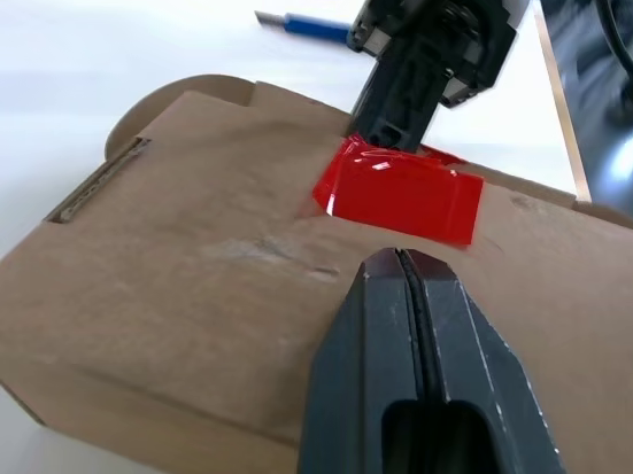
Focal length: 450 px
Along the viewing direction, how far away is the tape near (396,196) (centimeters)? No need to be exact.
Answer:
13 cm
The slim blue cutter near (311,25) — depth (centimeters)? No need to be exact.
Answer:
35 cm
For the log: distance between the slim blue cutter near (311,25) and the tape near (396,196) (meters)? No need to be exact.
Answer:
0.28 m
